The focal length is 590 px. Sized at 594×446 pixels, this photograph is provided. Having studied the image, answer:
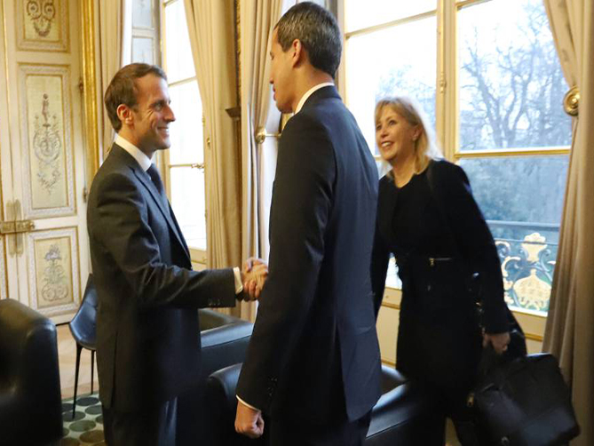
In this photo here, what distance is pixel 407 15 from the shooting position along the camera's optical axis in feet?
9.45

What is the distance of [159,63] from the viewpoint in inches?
198

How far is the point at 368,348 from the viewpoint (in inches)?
55.6

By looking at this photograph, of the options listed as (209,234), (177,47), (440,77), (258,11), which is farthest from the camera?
(177,47)

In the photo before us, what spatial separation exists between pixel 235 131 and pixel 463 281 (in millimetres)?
2258

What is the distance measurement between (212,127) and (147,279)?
2363 millimetres

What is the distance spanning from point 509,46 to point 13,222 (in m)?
4.38

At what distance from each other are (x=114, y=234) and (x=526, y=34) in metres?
1.81

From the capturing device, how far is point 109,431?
2135 mm

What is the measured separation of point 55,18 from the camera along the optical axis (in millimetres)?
5347

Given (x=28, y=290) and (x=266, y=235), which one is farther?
(x=28, y=290)

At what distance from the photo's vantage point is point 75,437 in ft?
9.99

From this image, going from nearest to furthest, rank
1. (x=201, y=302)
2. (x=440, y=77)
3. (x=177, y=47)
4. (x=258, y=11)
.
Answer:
1. (x=201, y=302)
2. (x=440, y=77)
3. (x=258, y=11)
4. (x=177, y=47)

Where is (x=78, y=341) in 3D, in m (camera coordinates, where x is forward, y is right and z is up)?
(3.19, -1.17, -0.64)

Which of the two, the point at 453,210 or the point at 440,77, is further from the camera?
the point at 440,77

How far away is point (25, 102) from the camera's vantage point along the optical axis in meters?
5.21

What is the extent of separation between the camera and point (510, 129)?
248 centimetres

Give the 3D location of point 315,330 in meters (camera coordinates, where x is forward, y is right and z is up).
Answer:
(1.32, 0.04, -0.24)

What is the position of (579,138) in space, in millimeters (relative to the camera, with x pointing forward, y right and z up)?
(1902, 904, 272)

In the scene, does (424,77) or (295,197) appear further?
(424,77)

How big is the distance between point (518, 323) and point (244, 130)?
6.44 feet

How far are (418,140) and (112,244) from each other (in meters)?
1.09

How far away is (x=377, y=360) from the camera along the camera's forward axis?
1464mm
